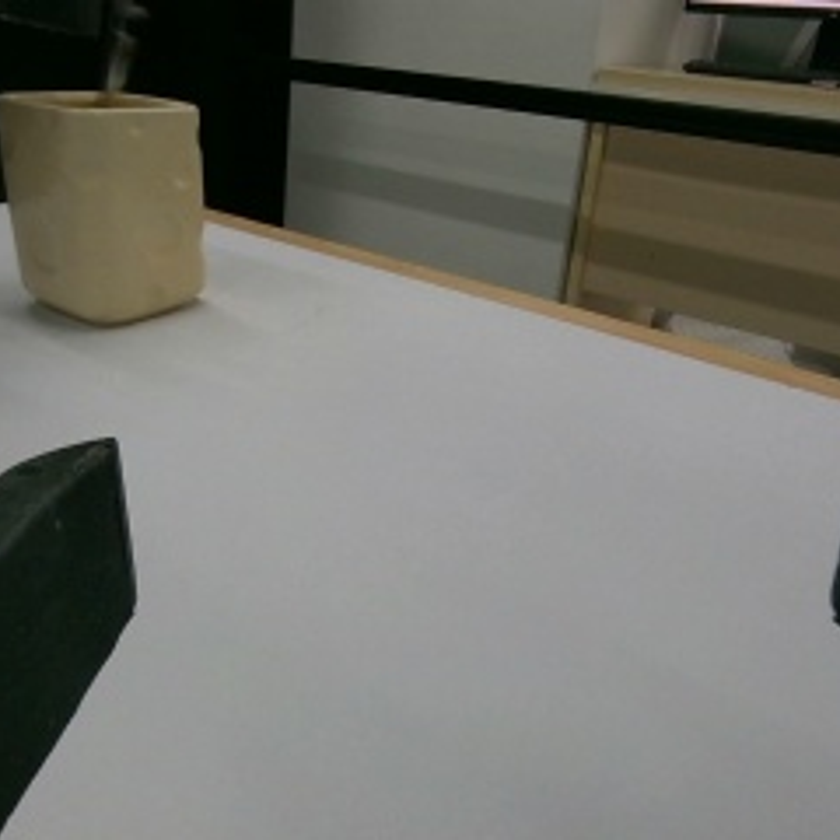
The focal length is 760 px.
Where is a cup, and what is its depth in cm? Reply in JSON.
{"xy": [99, 148], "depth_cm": 36.4}
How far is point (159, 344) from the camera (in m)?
0.39
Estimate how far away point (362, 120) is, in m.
1.73
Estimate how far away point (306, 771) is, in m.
0.17
